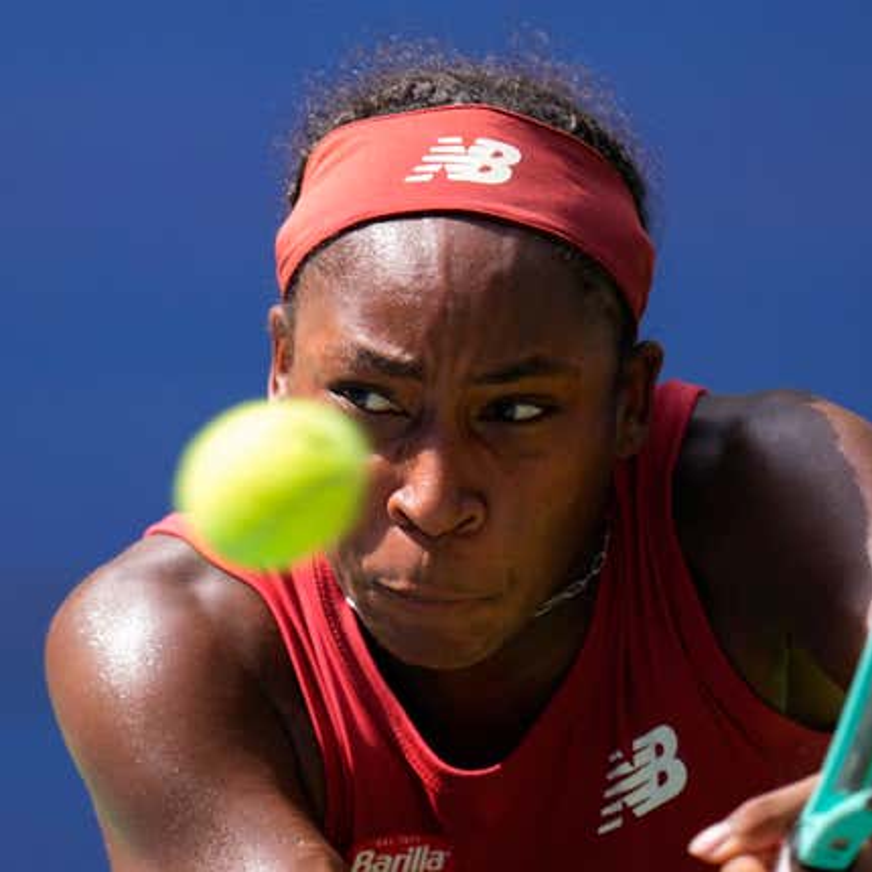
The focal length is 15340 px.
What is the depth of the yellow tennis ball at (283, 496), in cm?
663.2
